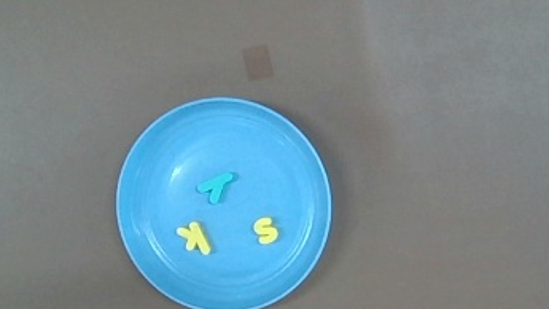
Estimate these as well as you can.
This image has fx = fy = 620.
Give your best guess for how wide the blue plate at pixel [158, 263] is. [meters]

0.200 m wide.

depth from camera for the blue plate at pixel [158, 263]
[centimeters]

The depth is 58.5 cm.

